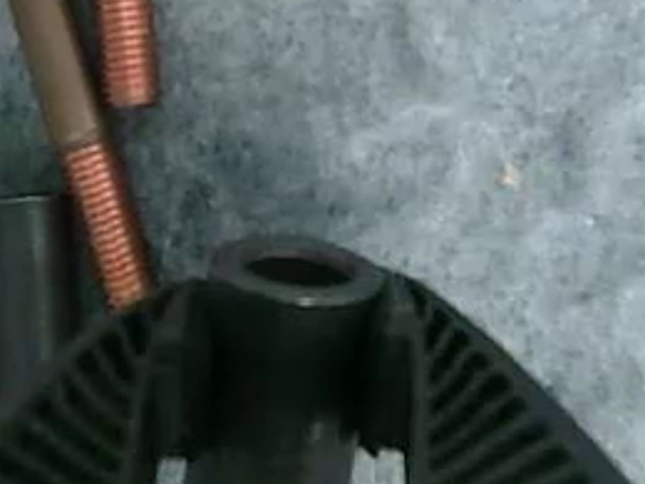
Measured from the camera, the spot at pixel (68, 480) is 9.8 centimeters away.
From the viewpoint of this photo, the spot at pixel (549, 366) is 15.9 centimeters away.
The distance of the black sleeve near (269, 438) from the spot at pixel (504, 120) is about 5.9 centimeters.
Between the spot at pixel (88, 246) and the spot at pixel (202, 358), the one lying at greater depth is the spot at pixel (88, 246).
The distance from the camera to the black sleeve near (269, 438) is 12.6 centimeters.
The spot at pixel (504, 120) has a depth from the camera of 15.7 centimeters.
